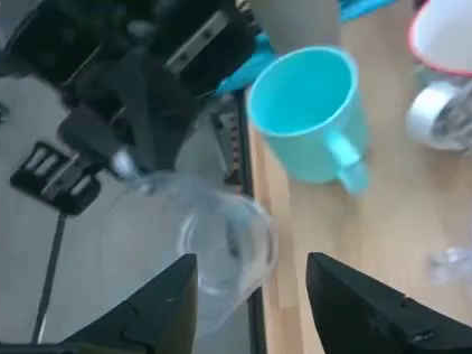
**Question:** Relative to the gripper in the camera image, which side does the teal cup occupy, left or right?
**Answer:** right

**Question:** The teal cup sits toward which compass direction, east or west, if this photo was taken with the camera level and looking south?
**Answer:** west

